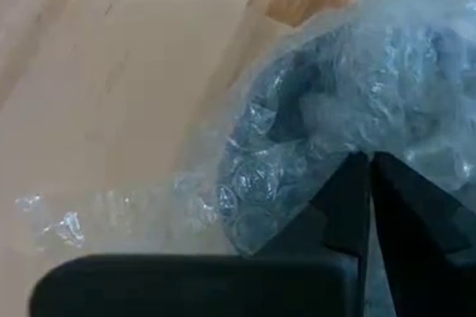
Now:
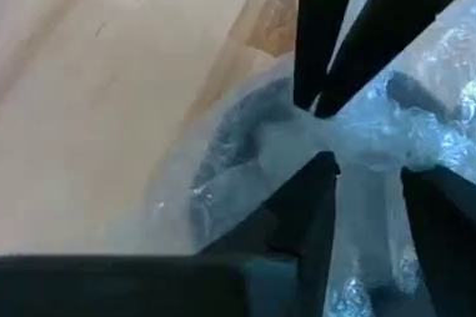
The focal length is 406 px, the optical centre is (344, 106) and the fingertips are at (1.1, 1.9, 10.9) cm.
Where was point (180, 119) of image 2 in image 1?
[199, 95]
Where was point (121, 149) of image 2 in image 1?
[140, 135]
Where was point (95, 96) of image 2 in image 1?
[110, 79]
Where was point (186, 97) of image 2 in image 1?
[205, 73]
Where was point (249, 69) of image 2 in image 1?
[271, 40]
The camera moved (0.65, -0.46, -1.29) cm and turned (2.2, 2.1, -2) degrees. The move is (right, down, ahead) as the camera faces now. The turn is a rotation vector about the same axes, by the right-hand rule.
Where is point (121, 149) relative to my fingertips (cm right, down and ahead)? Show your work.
Same point in image 1: (140, 135)
Lens distortion: small
Without the rotation = (140, 135) rotated by (-2.2, -2.1, 2) degrees = (119, 144)
Shift in y = 144 - 149 = -5 px, too small to triangulate
Estimated depth ≈ 16.2 cm
Right of the camera = (x - centre x) * depth / focal length = (121 - 344) * 16.2 / 406 = -8.9 cm
Down from the camera = (y - centre y) * depth / focal length = (149 - 106) * 16.2 / 406 = 1.7 cm
Offset = (right, down, depth) - fingertips = (-8.9, 1.7, 16.2) - (1.1, 1.9, 10.9) = (-10.0, -0.2, 5.3) cm
Is that point where the fingertips would close? no
